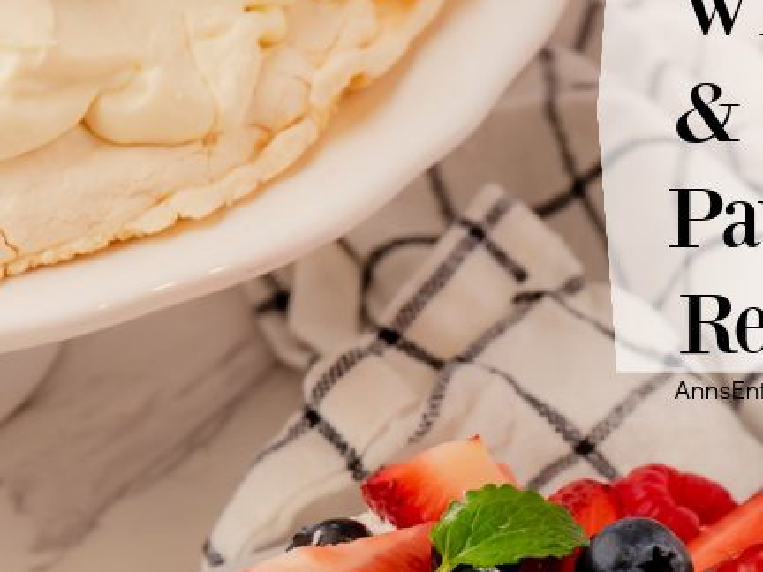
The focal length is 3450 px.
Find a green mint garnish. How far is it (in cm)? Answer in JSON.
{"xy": [500, 532], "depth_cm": 41.2}
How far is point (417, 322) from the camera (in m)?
0.515
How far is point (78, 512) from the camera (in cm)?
51.0
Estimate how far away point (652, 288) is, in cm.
53.4
